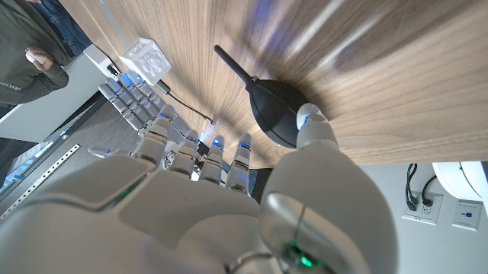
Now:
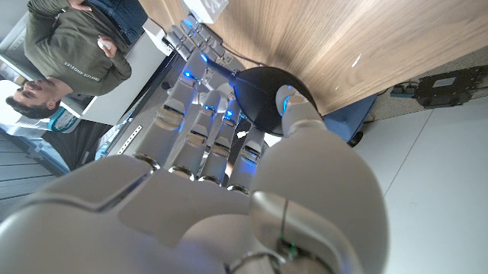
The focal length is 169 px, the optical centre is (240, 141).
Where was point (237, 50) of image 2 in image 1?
[185, 100]
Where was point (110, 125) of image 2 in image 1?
[34, 143]
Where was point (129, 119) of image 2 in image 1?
[63, 136]
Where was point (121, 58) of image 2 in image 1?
[58, 70]
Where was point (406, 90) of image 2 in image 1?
hidden
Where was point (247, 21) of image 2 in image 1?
[190, 85]
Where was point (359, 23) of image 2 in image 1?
hidden
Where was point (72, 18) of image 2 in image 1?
out of view
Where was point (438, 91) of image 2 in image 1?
hidden
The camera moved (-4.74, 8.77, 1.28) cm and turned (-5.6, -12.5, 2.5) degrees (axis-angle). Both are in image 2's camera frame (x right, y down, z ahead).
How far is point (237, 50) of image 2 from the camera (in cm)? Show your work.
Same point in image 1: (185, 100)
Lens distortion: small, but non-square pixels can throw off triangulation
Depth ≈ 48.0 cm
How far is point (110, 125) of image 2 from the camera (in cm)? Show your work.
Same point in image 1: (34, 143)
Lens distortion: small
Without the rotation = (34, 143) rotated by (5.6, 12.5, -2.5) degrees = (107, 134)
Disparity in y = 134 − 125 = 9 px, too small to triangulate
Depth ≈ 208.0 cm
